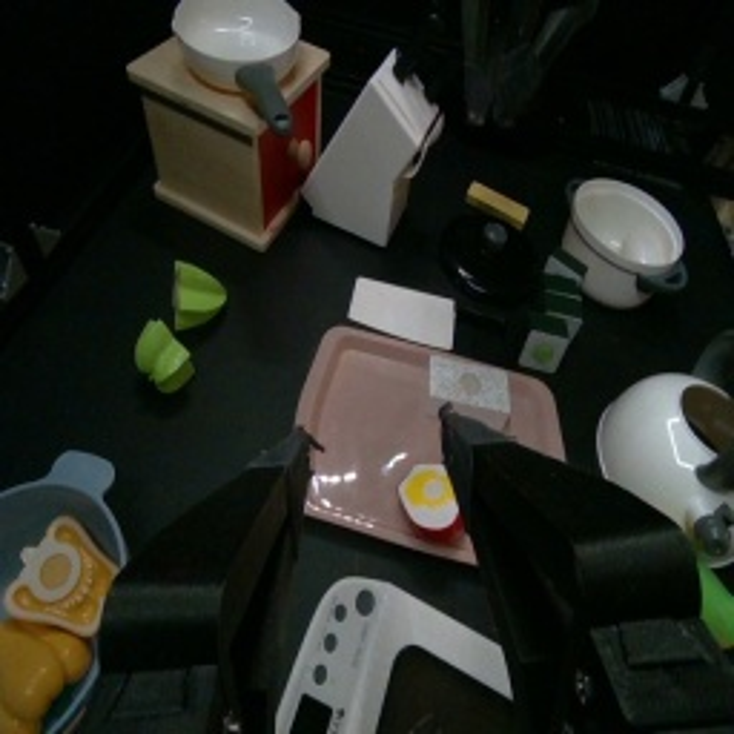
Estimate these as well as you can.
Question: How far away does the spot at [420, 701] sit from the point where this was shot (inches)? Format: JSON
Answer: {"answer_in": 10.0}

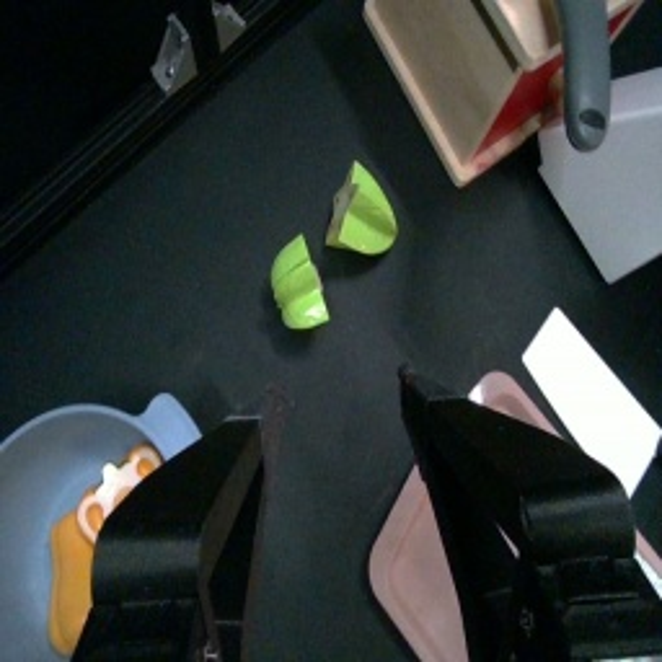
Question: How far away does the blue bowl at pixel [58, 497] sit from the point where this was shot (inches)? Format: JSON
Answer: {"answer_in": 9.4}

